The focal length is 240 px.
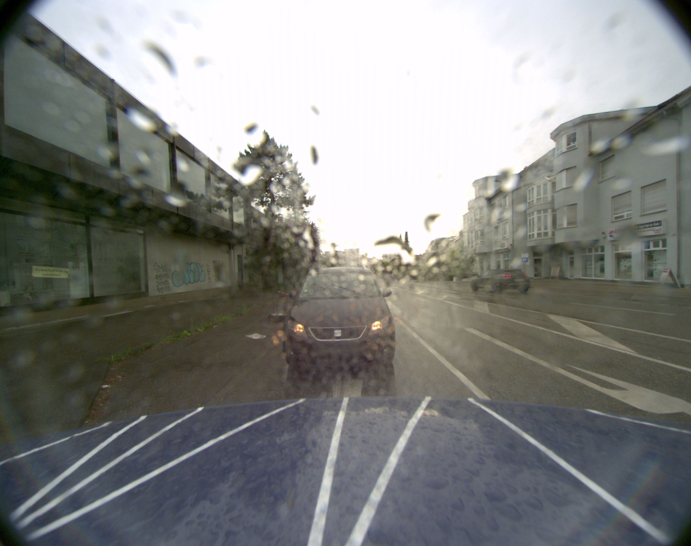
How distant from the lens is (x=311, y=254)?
30324mm

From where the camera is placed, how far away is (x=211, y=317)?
8.71 m

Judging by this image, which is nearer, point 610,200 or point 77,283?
point 77,283

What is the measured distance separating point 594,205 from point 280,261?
24770 mm

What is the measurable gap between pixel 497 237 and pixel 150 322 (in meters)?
31.7

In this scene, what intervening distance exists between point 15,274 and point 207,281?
23.9 feet

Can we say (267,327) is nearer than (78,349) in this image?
No

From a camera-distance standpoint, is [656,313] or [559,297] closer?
[656,313]

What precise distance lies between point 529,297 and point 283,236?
18144mm

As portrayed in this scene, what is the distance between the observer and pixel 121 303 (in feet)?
29.0

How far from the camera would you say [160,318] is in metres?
8.32

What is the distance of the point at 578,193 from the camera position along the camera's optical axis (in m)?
17.9

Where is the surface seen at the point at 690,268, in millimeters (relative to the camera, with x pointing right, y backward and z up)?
(17623, -12432, 395)

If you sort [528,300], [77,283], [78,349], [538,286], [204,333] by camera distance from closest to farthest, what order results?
[78,349]
[204,333]
[77,283]
[528,300]
[538,286]

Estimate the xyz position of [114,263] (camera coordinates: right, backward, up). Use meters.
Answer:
(-9.96, -10.39, 0.54)

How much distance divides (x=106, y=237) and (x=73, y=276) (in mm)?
3467

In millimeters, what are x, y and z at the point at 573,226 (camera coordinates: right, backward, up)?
(17097, -18304, 3737)

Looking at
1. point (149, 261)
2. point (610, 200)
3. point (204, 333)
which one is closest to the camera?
point (204, 333)

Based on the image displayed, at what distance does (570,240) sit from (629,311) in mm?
12962

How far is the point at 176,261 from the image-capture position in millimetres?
11738

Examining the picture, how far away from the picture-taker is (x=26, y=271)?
23.7 feet

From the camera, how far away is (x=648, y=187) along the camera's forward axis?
46.7 feet

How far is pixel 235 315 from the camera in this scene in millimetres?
9153
